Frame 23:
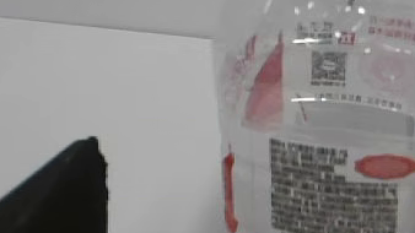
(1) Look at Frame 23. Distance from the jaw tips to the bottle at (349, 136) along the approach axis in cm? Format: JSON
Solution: {"value_cm": 1.6}
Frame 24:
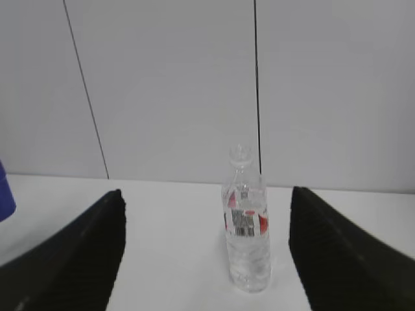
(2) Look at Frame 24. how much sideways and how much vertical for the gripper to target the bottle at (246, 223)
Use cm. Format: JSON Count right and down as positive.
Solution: {"right_cm": 5.3, "down_cm": 17.4}
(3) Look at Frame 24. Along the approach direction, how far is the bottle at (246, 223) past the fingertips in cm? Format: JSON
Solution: {"value_cm": 20.9}
